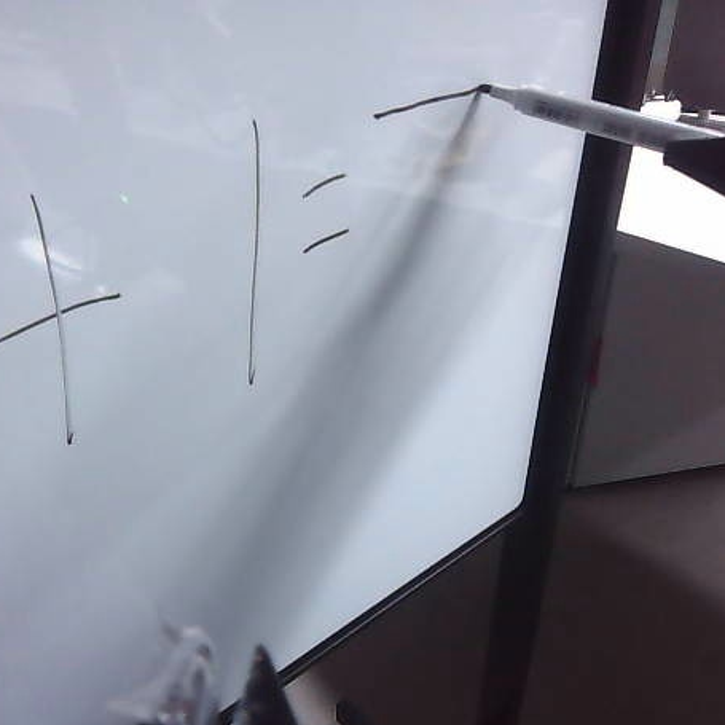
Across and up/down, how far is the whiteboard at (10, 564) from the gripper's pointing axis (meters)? 0.118m to the left, then 0.143m down
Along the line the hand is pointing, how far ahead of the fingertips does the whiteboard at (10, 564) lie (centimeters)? 17.3cm
